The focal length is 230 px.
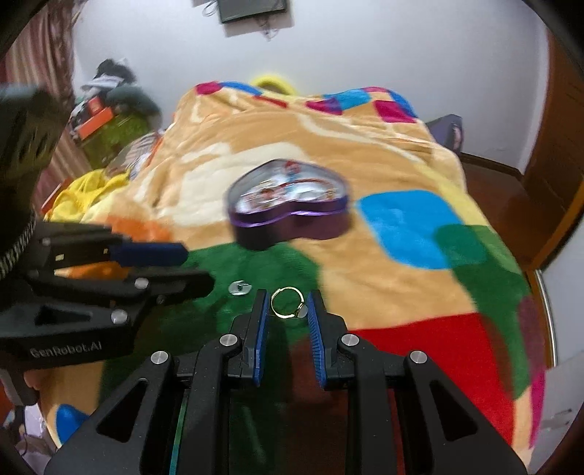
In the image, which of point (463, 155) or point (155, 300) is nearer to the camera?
point (155, 300)

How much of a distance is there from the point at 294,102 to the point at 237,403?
768 mm

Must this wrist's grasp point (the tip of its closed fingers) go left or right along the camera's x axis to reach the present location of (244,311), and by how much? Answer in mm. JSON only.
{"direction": "left", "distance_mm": 27}

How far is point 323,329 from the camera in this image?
0.285ft

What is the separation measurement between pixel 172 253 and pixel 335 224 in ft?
0.404

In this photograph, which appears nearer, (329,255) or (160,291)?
(160,291)

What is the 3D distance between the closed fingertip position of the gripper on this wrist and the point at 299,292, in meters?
0.014

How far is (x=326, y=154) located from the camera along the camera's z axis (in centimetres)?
27.6

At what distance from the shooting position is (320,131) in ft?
0.980

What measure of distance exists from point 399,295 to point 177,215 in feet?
0.704

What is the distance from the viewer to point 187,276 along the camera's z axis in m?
0.117

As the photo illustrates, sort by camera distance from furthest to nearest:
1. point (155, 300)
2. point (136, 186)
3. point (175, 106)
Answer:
1. point (175, 106)
2. point (136, 186)
3. point (155, 300)

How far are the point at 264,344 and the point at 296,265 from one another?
7.4 cm

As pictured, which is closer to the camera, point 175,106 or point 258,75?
point 258,75

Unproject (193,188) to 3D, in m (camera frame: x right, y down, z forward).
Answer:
(-0.110, -0.065, 0.256)

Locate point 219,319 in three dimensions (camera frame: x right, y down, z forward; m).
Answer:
(-0.041, 0.050, 0.136)

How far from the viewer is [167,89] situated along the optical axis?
1.213 m

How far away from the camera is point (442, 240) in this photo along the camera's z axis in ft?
0.515

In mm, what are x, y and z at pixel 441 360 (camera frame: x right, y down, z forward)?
(89, 67, 91)

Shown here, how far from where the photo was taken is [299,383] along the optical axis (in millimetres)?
103

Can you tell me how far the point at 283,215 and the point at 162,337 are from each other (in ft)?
0.397

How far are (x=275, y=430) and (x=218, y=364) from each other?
2.39 inches

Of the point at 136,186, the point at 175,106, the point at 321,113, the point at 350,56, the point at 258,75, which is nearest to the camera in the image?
the point at 136,186

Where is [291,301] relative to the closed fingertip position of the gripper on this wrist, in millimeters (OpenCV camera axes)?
(3, 1, 9)

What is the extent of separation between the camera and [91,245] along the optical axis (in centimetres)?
10.5

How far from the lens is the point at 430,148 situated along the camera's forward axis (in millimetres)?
355

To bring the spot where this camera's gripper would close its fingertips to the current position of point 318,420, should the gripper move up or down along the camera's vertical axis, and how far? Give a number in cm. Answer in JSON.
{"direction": "down", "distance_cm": 5.4}
